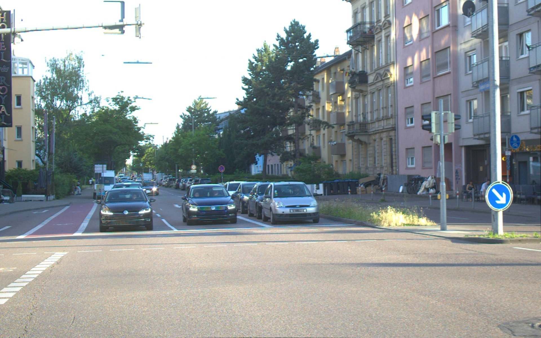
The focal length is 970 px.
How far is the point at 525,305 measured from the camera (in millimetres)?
9821

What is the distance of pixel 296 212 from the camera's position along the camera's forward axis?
33.0 meters

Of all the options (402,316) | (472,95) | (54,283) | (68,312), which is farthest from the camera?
(472,95)

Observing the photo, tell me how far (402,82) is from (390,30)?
4.80m

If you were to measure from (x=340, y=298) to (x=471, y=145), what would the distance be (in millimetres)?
48415

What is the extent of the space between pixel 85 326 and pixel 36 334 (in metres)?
0.54

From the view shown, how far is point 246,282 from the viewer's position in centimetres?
1203

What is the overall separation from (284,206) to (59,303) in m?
22.6

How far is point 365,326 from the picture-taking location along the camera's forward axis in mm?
8729

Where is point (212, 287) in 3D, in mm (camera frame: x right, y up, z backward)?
(-676, -1444, -11528)

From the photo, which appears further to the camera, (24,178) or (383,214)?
(24,178)

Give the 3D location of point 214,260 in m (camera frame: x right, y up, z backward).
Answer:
(-0.86, -1.50, -15.25)

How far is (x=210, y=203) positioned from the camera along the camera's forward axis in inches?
1347

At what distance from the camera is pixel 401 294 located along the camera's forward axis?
10.7 m

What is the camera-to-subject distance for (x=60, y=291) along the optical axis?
1154 centimetres

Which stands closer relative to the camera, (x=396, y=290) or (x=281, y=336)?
(x=281, y=336)

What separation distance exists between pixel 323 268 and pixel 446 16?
50.5 meters

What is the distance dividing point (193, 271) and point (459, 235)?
8.93 m

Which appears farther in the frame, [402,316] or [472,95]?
[472,95]

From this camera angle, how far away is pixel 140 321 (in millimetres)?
9194

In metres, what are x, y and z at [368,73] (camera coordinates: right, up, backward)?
(8.23, 7.52, -79.23)

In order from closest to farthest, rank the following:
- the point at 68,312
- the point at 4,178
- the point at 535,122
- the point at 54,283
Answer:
the point at 68,312 → the point at 54,283 → the point at 535,122 → the point at 4,178

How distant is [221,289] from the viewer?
11.3 meters
